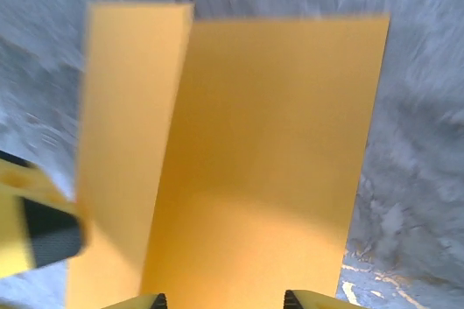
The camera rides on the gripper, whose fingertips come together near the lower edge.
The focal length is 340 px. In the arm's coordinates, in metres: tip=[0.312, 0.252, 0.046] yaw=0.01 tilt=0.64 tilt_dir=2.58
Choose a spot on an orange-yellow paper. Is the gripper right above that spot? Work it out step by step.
Orange-yellow paper: at (250, 220)
Where the gripper would land: (281, 263)
Error right in the picture ≈ -0.013 m
Error up in the picture ≈ 0.015 m
Picture right, in the arm's axes = (cos(yaw), sin(yaw)) = (cos(0.01), sin(0.01)) = (1.000, 0.010)
Picture up, in the arm's axes = (-sin(yaw), cos(yaw)) = (-0.010, 1.000)
Move = error right · picture right + error up · picture up = -0.013 · (1.000, 0.010) + 0.015 · (-0.010, 1.000) = (-0.013, 0.015) m
Target = tip + move = (0.312, 0.252) + (-0.013, 0.015) = (0.299, 0.267) m
Length of the move = √((-0.013)² + 0.015²) = 0.01985 m
Lined up (within 0.02 m)? 0.01985 < 0.02, so yes
